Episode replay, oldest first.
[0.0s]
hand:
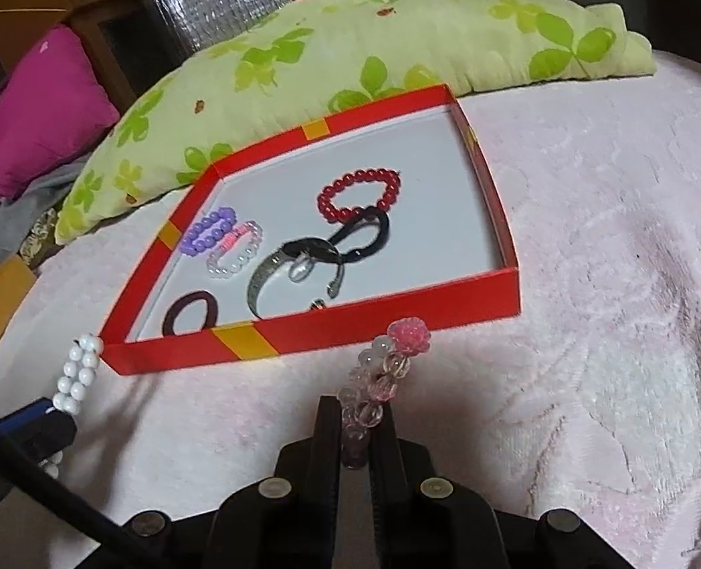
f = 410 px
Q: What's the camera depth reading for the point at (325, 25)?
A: 437 millimeters
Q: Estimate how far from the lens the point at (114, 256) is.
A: 434 millimeters
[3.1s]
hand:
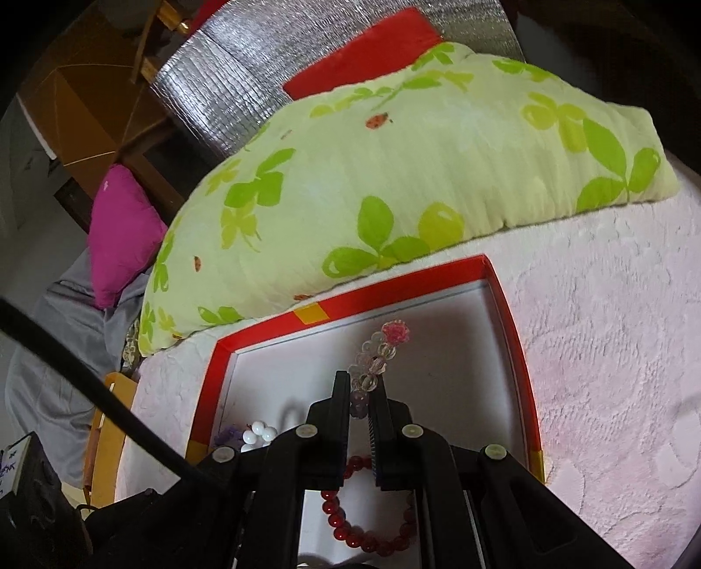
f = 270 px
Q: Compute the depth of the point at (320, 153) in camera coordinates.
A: 207 millimeters
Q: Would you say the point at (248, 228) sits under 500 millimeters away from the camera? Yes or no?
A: Yes
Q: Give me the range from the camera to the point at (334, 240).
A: 212 millimeters
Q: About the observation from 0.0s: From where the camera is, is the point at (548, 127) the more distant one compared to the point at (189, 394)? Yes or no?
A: Yes
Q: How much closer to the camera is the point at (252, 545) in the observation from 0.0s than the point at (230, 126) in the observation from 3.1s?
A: 587 millimeters
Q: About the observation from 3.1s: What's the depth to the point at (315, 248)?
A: 221 millimeters
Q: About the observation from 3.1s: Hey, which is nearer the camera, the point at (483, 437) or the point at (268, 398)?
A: The point at (483, 437)
